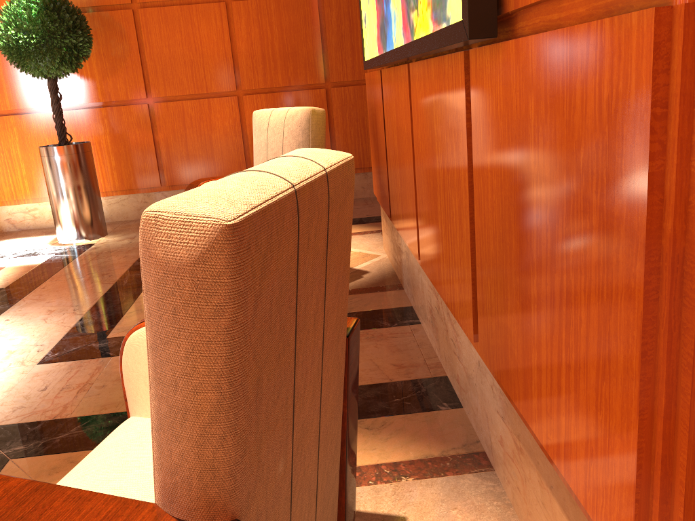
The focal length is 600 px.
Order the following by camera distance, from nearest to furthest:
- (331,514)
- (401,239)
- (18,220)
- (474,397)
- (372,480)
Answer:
(331,514) < (372,480) < (474,397) < (401,239) < (18,220)

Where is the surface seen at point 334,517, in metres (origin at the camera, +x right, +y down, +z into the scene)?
(-0.03, 0.61, 1.29)

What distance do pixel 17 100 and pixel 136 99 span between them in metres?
1.02

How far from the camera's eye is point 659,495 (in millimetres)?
779

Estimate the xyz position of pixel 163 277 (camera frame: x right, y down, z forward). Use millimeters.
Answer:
(-201, 44, 655)

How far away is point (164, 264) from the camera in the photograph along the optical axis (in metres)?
0.65

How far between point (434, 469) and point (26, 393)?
164 centimetres

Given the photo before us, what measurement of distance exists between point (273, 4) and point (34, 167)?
260 centimetres

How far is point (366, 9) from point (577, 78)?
2063 millimetres

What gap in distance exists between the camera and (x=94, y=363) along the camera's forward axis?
2.58 meters

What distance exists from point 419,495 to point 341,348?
0.67m

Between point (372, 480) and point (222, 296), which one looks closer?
point (222, 296)

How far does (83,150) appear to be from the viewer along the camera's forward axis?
15.8 feet

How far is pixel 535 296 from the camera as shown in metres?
1.11

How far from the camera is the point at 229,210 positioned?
2.12 feet

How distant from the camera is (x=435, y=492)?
5.25ft

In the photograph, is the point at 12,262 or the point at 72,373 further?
the point at 12,262

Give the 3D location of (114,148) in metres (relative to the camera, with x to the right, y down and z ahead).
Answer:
(-2.12, -0.79, 5.46)

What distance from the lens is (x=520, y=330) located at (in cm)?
121

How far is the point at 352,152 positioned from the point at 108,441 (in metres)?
4.53

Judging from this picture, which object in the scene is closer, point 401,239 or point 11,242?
point 401,239

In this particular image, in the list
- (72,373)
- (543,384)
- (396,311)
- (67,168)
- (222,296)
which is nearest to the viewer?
(222,296)

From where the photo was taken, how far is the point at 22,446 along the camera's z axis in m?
1.99
